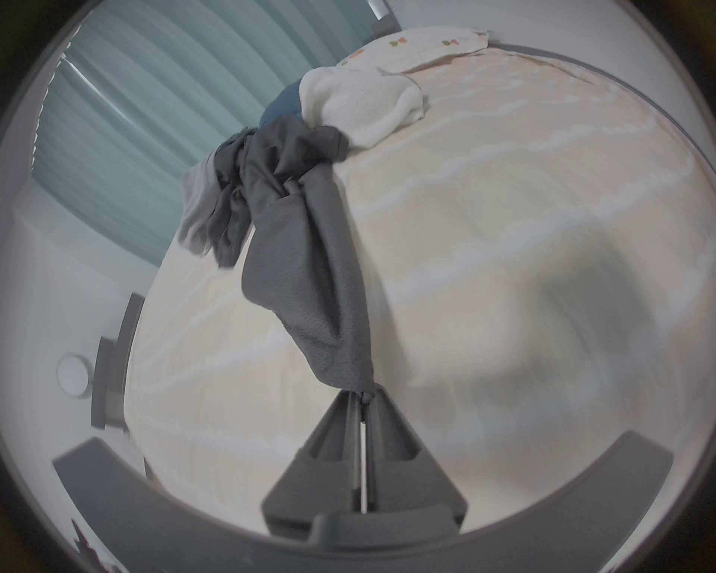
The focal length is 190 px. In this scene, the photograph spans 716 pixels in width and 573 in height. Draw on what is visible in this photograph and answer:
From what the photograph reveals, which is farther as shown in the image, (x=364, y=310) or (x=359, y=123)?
(x=359, y=123)

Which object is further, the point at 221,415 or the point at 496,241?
the point at 221,415

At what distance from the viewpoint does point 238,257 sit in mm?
227

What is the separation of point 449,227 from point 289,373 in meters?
0.135

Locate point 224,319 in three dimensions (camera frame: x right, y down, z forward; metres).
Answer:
(-0.147, 0.036, 0.186)

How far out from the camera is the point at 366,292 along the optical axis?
0.113 meters

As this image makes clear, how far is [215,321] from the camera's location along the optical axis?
0.641ft

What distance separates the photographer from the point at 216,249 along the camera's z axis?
10.23 inches

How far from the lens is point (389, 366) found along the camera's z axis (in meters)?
0.090

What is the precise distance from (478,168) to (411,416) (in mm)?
160

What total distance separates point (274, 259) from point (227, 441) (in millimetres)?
159

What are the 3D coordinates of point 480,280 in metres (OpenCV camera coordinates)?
(0.060, -0.003, 0.085)

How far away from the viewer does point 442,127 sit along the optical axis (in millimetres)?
150

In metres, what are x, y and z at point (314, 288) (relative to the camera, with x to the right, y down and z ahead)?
(-0.022, 0.001, 0.101)

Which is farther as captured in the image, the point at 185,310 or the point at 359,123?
the point at 185,310

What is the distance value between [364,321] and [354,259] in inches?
1.60

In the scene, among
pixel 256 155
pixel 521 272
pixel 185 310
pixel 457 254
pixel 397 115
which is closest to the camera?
pixel 521 272

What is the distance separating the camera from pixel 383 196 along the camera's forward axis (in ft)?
0.467

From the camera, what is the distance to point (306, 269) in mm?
105

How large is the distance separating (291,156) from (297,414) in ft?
0.792

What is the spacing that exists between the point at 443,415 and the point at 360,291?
0.073 metres

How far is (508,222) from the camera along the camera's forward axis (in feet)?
0.287

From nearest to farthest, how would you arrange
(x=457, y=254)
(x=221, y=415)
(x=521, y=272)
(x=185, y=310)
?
(x=521, y=272) → (x=457, y=254) → (x=221, y=415) → (x=185, y=310)
